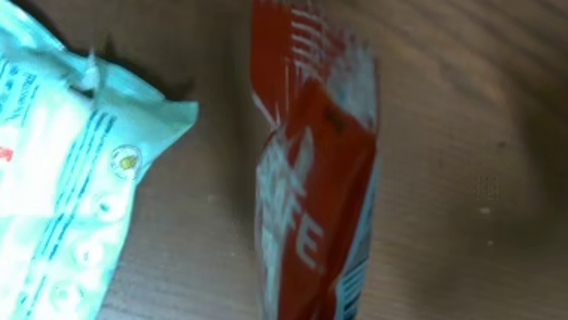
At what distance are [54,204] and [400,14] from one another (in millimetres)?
176

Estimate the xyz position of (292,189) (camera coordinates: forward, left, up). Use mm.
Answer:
(65, -1, -4)

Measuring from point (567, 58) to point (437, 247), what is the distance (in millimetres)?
127

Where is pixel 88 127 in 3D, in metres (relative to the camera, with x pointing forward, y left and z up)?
(0.175, 0.070, 0.012)

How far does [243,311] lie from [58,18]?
146mm

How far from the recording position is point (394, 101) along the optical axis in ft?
0.78

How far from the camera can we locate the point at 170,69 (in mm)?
208

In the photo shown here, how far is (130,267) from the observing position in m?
0.20

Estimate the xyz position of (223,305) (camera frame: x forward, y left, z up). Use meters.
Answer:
(0.215, 0.027, -0.066)

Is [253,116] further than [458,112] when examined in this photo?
No

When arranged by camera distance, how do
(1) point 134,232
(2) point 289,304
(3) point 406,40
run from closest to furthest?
(2) point 289,304
(1) point 134,232
(3) point 406,40

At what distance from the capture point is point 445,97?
246 millimetres

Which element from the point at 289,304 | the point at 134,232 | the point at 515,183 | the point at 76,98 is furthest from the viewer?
the point at 515,183

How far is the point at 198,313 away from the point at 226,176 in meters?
0.06

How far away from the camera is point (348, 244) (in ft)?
0.20

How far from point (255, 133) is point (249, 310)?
0.08m

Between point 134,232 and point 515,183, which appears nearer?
point 134,232

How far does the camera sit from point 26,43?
17.9 cm

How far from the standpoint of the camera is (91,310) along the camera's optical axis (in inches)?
7.15

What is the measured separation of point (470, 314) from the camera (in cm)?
25.3

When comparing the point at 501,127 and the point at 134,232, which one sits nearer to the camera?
the point at 134,232

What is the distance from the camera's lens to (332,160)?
64mm

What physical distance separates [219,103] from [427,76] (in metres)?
0.10
